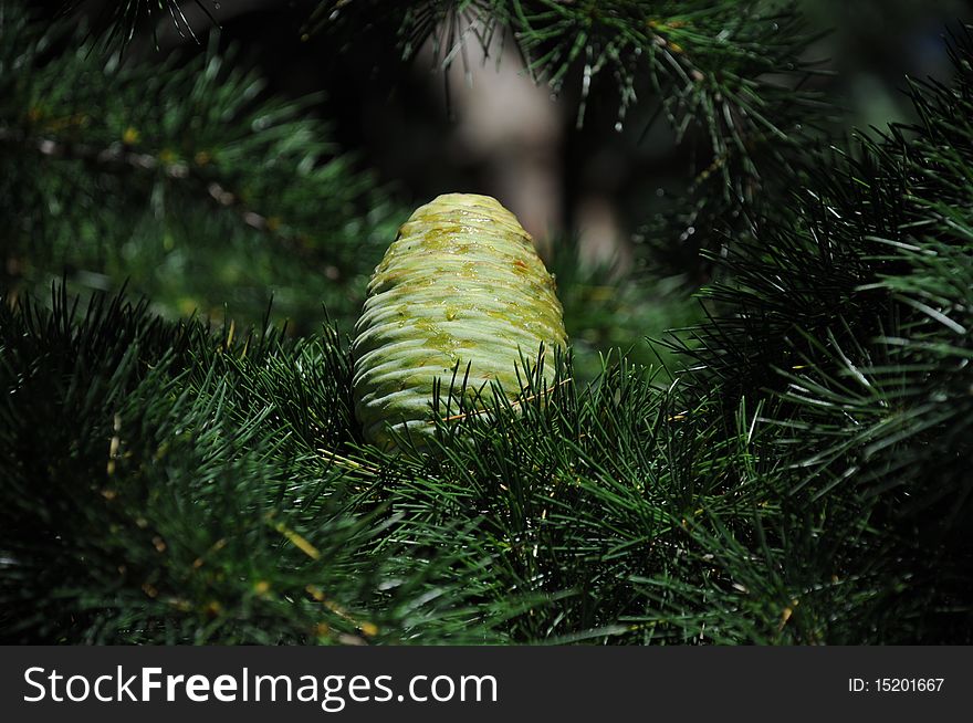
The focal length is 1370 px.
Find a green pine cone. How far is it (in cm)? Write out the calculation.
Position in the image: (449, 313)
Endpoints: (365, 437), (515, 218)
Size in pixels = √((515 − 365)² + (437 − 218)²) = 265 px
True size ≈ 7.7 cm
Depth = focal length × true size ÷ size in pixels = 1370 × 7.7 ÷ 265 = 39.8 cm
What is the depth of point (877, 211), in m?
0.376
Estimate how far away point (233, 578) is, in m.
0.319
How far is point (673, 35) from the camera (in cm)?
45.9
